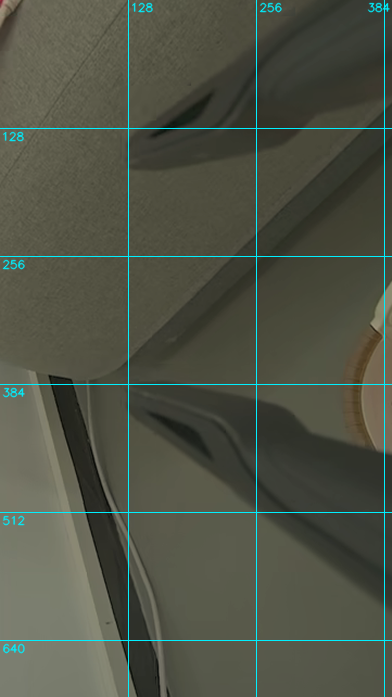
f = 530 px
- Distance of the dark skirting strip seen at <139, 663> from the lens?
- About 51.0 centimetres.
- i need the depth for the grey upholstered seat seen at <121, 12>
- About 29.8 centimetres.
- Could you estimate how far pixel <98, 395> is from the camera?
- About 66.3 centimetres.
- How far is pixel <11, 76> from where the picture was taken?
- About 33.5 centimetres.
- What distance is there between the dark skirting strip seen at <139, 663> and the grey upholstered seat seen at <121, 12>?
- About 53.7 centimetres.
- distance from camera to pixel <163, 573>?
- About 54.2 centimetres.
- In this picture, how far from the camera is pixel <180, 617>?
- About 51.8 centimetres.
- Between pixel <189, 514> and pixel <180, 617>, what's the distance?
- About 9.1 centimetres.
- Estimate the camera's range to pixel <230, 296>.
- About 56.1 centimetres.
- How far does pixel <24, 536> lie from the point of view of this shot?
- About 51.7 centimetres.
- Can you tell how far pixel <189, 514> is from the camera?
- About 53.9 centimetres.
